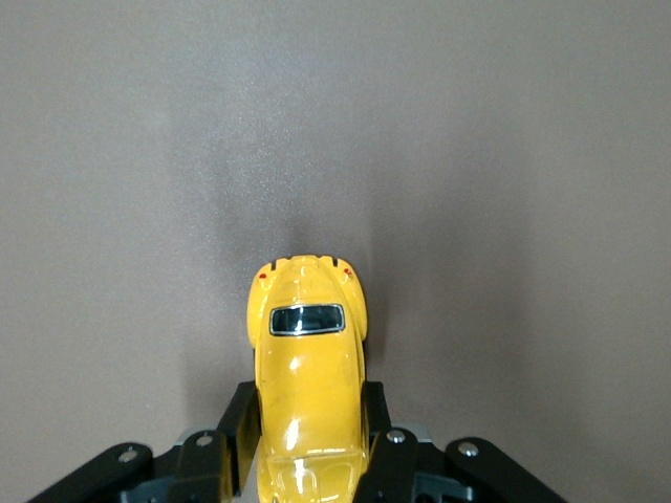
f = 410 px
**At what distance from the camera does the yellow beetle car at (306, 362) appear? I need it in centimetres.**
The yellow beetle car at (306, 362) lies at roughly 14.1 cm from the camera.

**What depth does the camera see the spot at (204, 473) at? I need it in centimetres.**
The camera sees the spot at (204, 473) at a depth of 9.5 cm.

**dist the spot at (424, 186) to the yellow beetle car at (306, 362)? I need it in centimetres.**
A string stretched from the spot at (424, 186) to the yellow beetle car at (306, 362) would measure 8.6 cm.

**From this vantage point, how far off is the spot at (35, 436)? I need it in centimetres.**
From the look of it, the spot at (35, 436) is 17.4 cm from the camera.

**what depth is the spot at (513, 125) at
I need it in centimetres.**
Measured from the camera, the spot at (513, 125) is 16.8 cm away.

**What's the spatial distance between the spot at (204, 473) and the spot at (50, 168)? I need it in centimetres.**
The 3D distance between the spot at (204, 473) and the spot at (50, 168) comes to 14.1 cm.

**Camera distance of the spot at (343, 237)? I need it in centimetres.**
Relative to the camera, the spot at (343, 237) sits at a depth of 17.1 cm.

